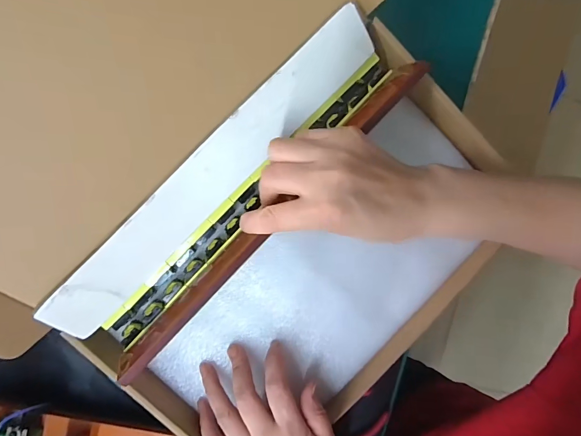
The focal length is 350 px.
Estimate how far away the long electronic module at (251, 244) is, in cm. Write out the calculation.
Opposite edges: (421, 61), (118, 379)
Physical size: about 35.1 cm
Size in pixels = sqrt((421 - 118)^2 + (379 - 61)^2) = 439 px
Distance = focal length * physical size / size in pixels = 350 * 35.1 / 439 = 28.0 cm
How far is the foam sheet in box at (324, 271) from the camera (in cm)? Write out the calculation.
Opposite edges: (449, 140), (194, 406)
Physical size: about 33.3 cm
Size in pixels = sqrt((449 - 194)^2 + (406 - 140)^2) = 368 px
Distance = focal length * physical size / size in pixels = 350 * 33.3 / 368 = 31.7 cm
